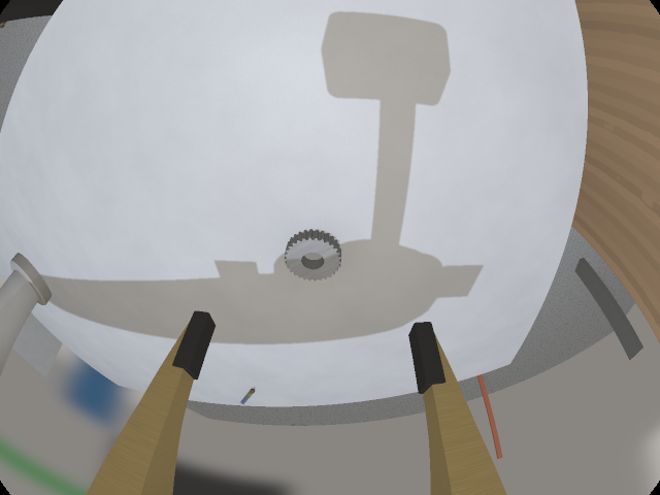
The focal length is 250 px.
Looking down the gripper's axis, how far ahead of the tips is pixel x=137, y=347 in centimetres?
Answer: approximately 3.8cm
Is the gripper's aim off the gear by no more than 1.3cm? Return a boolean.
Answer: false
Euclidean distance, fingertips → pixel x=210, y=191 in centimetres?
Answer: approximately 8.5cm
